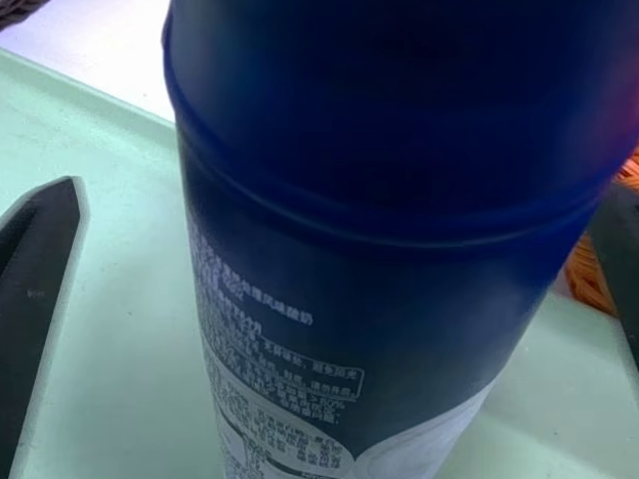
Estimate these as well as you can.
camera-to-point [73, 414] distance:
190 millimetres.
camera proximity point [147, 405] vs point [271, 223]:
Point [271, 223].
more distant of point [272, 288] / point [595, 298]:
Point [595, 298].
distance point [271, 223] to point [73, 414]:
152 millimetres.
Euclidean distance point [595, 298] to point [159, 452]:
139 millimetres.
